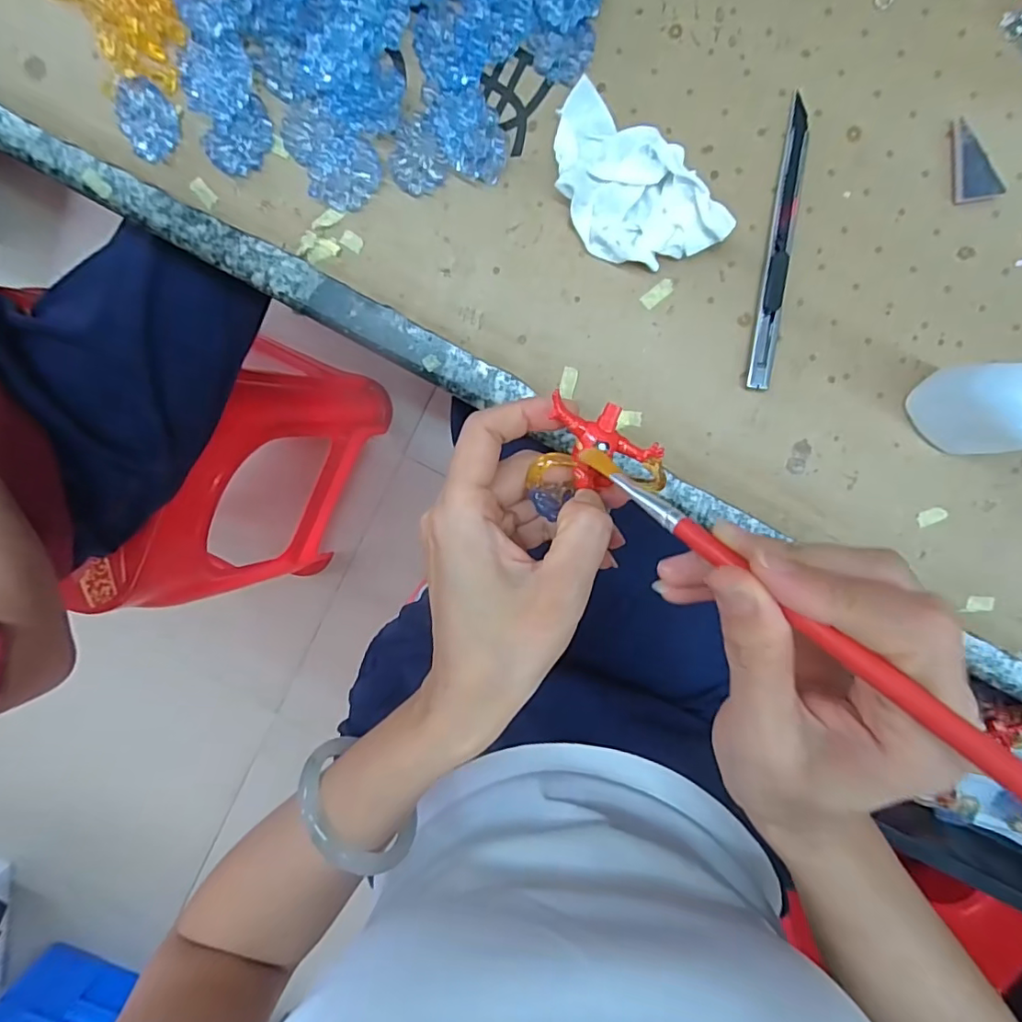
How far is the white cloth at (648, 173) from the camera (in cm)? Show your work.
Opposite edges: (577, 81), (703, 251)
Real span ~ 10.2 cm
Span in pixels = sqrt((703 - 577)**2 + (251 - 81)**2) = 212 px
Focal length ~ 540 px
Depth = focal length * real span / span in pixels = 540 * 10.2 / 212 = 26.0 cm
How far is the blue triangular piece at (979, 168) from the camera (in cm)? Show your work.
Opposite edges: (961, 118), (964, 204)
Real span ~ 4.1 cm
Span in pixels = sqrt((964 - 961)**2 + (204 - 118)**2) = 86 px
Depth = focal length * real span / span in pixels = 540 * 4.1 / 86 = 25.7 cm
